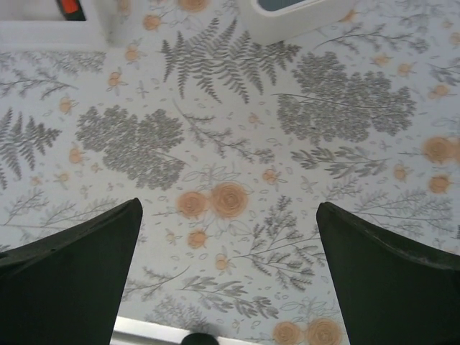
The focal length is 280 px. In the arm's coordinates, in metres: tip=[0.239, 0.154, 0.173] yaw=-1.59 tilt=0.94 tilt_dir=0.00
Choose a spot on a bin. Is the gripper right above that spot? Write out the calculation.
Bin: pixel (50, 32)
Where the gripper would land: (234, 198)
Offset right in the image ≈ -0.185 m
Offset up in the image ≈ 0.166 m
Image right, in the arm's axes = (cos(yaw), sin(yaw)) = (cos(-1.59), sin(-1.59)) = (-0.019, -1.000)
Image up, in the arm's axes = (-sin(yaw), cos(yaw)) = (1.000, -0.019)
Move = offset right × image right + offset up × image up = -0.185 × (-0.019, -1.000) + 0.166 × (1.000, -0.019) = (0.170, 0.182) m
New position = tip + move = (0.239, 0.154) + (0.170, 0.182) = (0.409, 0.336) m
Distance to move = √(0.170² + 0.182²) = 0.249 m
Lined up (within 0.02 m)? 0.249 ≥ 0.02, so no
